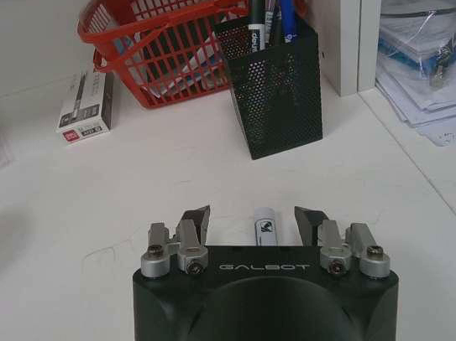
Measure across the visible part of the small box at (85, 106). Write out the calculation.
Real size ≈ 6.6 cm
Edges: (63, 104), (111, 110)
Size in pixels = √((111 - 63)² + (110 - 104)²) = 48 px
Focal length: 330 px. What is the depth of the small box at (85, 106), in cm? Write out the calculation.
Depth = focal length × real size / size in pixels = 330 × 6.6 / 48 = 45.4 cm
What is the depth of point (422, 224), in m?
0.237
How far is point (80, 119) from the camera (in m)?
0.395
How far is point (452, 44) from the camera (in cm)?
32.6
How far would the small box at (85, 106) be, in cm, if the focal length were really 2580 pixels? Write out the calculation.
Depth = focal length × real size / size in pixels = 2580 × 6.6 / 48 = 354.8 cm
